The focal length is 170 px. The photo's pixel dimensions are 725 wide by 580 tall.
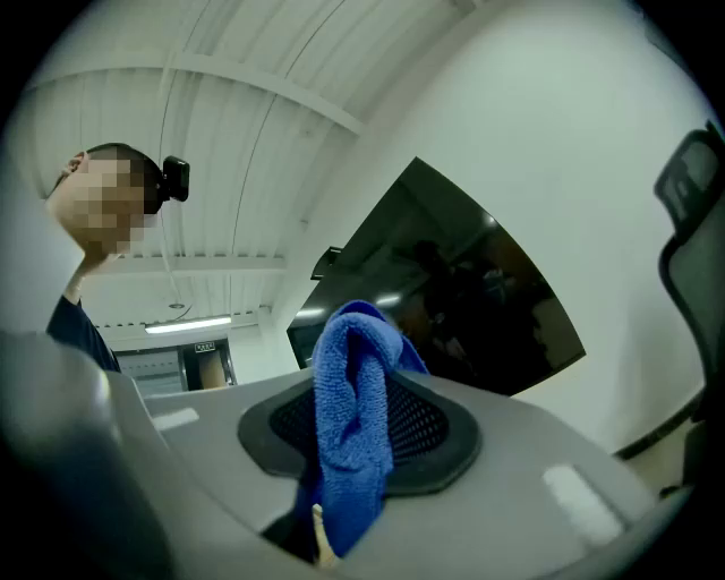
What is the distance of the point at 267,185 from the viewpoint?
52.65 inches

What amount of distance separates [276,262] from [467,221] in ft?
7.466

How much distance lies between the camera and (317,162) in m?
1.390

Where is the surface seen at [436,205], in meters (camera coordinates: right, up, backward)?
(0.208, 0.227, -0.441)

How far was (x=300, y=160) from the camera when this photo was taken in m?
1.295

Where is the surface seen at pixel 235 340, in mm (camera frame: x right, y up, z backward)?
(-2340, -1005, -2628)

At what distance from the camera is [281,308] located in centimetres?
255.0

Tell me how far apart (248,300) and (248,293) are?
8.33 inches

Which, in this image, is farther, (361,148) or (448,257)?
(361,148)

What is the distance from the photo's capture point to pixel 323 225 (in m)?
1.636

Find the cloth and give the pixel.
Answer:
(354,419)

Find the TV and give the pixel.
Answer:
(452,296)

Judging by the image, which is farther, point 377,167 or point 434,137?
point 377,167

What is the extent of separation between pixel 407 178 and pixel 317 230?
1382 millimetres

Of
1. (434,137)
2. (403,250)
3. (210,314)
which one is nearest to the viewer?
(403,250)

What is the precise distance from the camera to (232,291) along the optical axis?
225.5cm

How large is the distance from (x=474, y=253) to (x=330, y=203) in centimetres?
147.3

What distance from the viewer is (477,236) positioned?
376mm

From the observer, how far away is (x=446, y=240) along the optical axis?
43.3 cm
